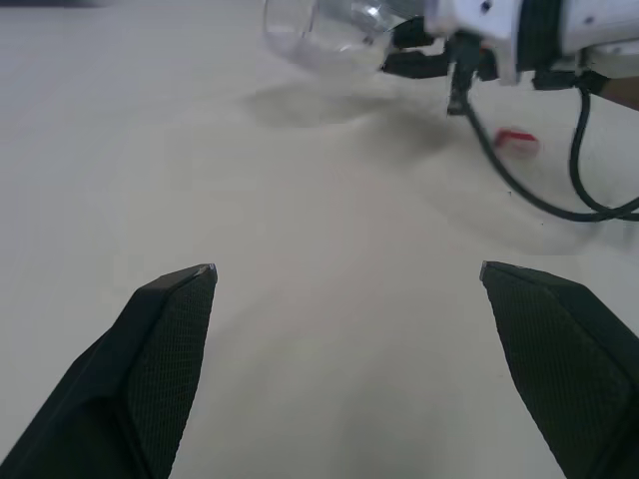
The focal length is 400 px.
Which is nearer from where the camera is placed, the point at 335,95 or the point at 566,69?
the point at 566,69

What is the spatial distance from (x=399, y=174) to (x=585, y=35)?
0.438 ft

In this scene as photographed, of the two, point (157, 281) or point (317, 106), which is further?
point (317, 106)

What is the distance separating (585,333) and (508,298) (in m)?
0.025

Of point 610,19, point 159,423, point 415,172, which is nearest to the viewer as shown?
point 159,423

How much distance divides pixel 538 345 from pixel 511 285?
1.6 centimetres

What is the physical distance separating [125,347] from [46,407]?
13 millimetres

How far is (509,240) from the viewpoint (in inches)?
10.01

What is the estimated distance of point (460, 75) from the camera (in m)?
0.247

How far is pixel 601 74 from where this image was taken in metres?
0.244

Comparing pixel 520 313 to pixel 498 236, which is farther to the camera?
pixel 498 236

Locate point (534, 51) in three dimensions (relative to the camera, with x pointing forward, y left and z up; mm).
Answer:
(233, -128, 113)

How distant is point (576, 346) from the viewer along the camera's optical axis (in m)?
0.066

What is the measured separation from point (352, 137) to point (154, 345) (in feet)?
0.919

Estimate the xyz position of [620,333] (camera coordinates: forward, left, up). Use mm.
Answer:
(63, -49, -15)

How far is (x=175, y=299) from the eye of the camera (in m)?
0.076

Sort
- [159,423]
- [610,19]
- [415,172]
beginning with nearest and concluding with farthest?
[159,423]
[610,19]
[415,172]

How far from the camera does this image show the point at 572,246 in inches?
10.21

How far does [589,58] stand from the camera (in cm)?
23.4

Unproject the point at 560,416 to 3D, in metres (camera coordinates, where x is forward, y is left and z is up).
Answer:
(0.070, -0.043, -0.031)

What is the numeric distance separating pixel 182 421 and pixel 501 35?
25.5cm

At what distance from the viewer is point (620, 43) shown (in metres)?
0.219

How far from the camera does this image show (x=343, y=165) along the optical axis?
0.287 meters
